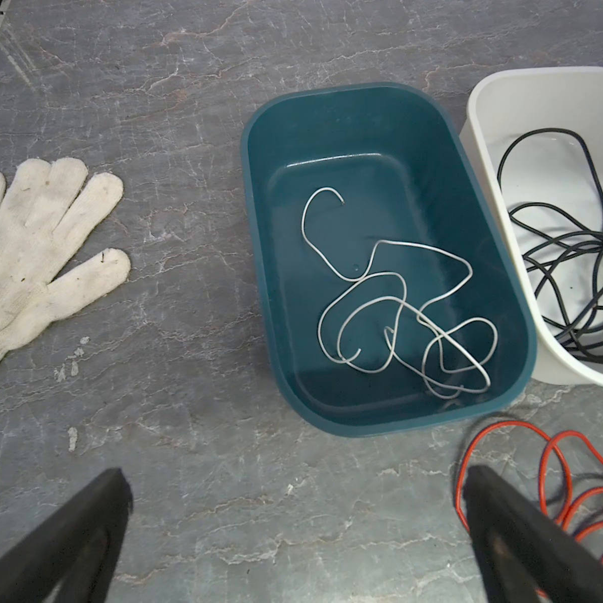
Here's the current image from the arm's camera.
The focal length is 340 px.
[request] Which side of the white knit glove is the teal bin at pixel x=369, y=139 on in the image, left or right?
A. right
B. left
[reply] A.
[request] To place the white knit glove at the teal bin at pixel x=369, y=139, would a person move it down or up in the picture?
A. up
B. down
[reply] A.
